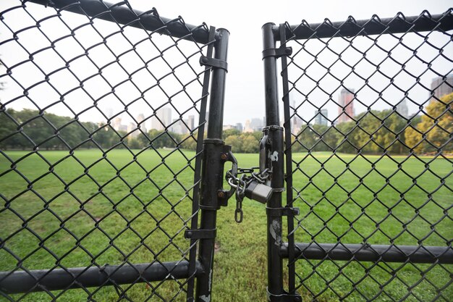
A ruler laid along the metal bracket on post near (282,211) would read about 9.7 cm.
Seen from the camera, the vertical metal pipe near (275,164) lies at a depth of 70.2 cm.
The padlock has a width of 4.6 cm.
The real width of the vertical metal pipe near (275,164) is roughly 4.4 cm.
